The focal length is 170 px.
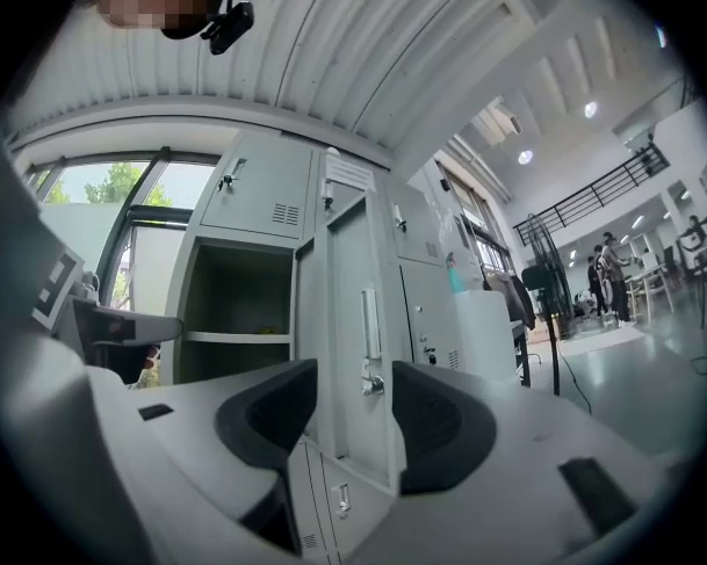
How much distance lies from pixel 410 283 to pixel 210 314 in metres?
0.70

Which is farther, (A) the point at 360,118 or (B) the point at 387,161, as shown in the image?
(B) the point at 387,161

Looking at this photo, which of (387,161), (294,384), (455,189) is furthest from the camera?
(455,189)

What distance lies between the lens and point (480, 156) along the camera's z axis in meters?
3.35

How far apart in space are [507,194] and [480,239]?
11.332 feet

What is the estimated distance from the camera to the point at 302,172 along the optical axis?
1.661 ft

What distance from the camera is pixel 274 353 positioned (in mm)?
636

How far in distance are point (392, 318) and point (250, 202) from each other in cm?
45.3

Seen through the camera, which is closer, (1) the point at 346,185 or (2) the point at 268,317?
(1) the point at 346,185

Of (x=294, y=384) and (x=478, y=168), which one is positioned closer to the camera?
(x=294, y=384)

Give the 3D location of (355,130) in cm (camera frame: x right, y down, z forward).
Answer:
(2.0, -143.1, 131.9)

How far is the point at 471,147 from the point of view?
10.429 ft

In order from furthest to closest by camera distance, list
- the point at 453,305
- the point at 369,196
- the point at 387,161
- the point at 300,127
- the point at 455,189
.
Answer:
the point at 455,189
the point at 387,161
the point at 300,127
the point at 453,305
the point at 369,196

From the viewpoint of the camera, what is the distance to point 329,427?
229 millimetres

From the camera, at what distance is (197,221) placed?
322 millimetres

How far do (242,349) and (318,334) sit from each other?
491 millimetres

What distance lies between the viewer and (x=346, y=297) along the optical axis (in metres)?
0.27

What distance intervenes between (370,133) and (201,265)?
179.7 cm

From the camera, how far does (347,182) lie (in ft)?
1.92

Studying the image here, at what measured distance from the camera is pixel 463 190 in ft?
12.41

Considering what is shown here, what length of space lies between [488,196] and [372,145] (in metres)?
5.16

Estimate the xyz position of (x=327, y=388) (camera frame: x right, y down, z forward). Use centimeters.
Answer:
(-3.9, 16.4, 24.7)

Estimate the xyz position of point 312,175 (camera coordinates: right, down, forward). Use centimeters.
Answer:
(-13.8, -35.9, 52.2)
